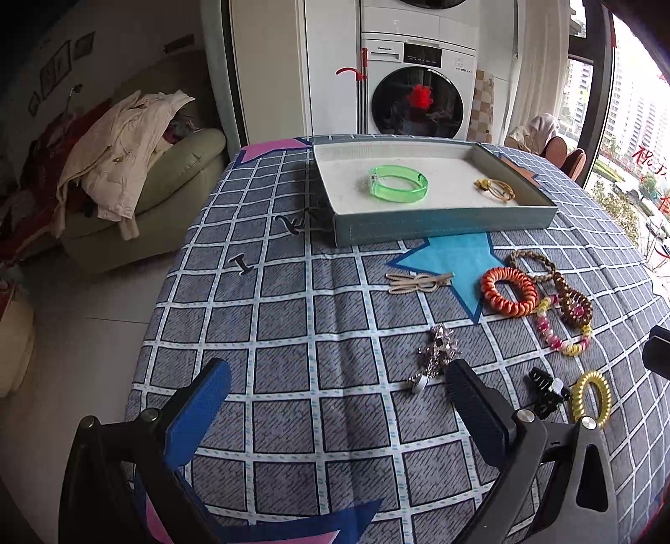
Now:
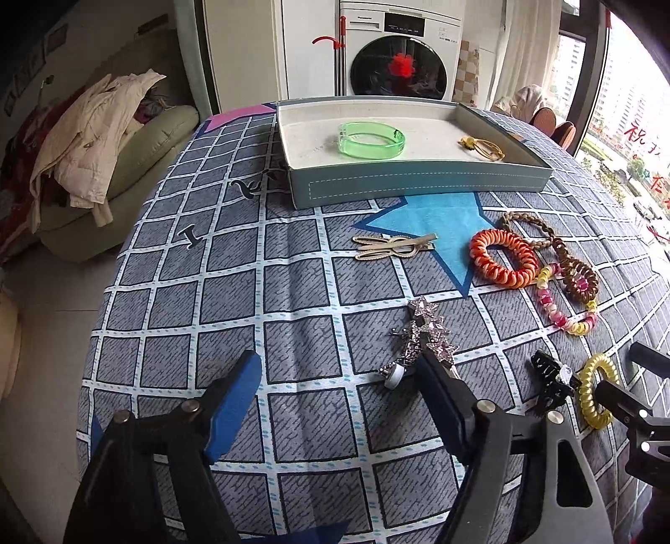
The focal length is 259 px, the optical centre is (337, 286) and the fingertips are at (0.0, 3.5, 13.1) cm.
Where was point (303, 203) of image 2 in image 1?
[343, 242]
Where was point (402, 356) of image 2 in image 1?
[425, 369]
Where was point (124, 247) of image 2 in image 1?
[173, 267]
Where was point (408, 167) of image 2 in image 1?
[431, 214]
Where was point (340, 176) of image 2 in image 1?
[375, 220]
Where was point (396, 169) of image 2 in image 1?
[421, 216]
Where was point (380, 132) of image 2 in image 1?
[406, 175]
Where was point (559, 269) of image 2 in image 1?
[557, 299]
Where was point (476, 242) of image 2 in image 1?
[486, 279]
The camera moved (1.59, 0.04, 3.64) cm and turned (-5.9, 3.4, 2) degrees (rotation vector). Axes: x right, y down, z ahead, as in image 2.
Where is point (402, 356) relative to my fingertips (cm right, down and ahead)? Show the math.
In image 1: (425, 369)
Lens distortion: too large to triangulate
Depth by eye ≈ 12.3 cm
Right of the camera ≈ 3.2 cm
Down from the camera ≈ 3.5 cm
From the fingertips = (right, down, depth) - fingertips = (3.2, 3.5, 12.3) - (0.0, 3.5, 13.1) = (3.2, 0.0, -0.8) cm
Between the fingers? maybe
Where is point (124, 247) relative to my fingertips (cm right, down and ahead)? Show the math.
In image 1: (173, 267)
Lens distortion: too large to triangulate
Depth by eye ≈ 17.5 cm
Right of the camera ≈ -19.5 cm
Down from the camera ≈ -3.6 cm
From the fingertips = (right, down, depth) - fingertips = (-19.5, -3.6, 17.5) - (0.0, 3.5, 13.1) = (-19.5, -7.1, 4.4) cm
Between the fingers? no
